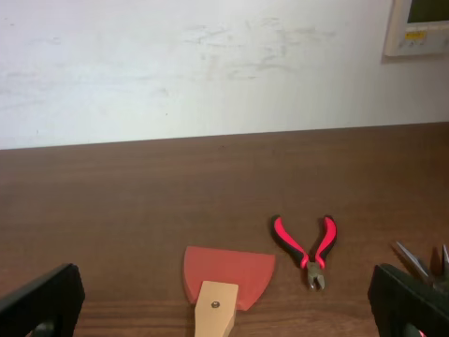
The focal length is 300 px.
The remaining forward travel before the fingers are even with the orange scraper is 6.3 inches.
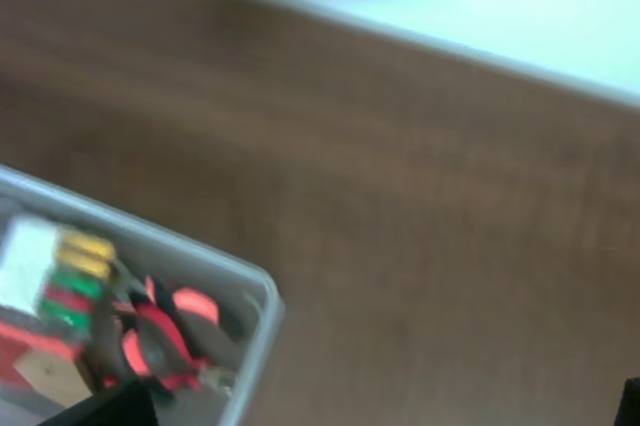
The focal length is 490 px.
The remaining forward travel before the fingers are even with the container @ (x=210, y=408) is 8.6 inches.
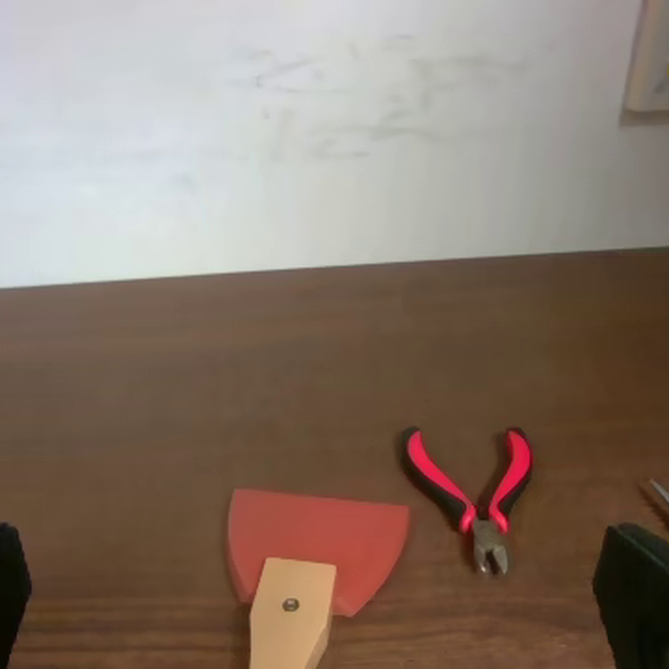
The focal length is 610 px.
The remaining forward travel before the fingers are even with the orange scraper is 6.3 inches.
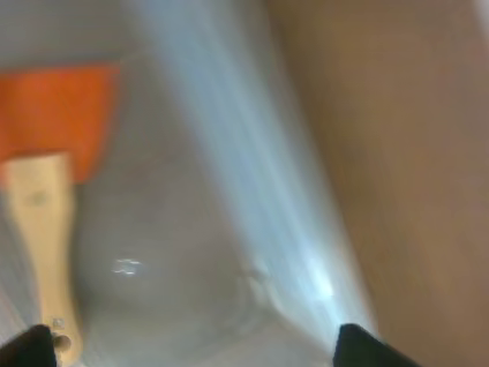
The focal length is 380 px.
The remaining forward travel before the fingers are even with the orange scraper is 6.5 inches.
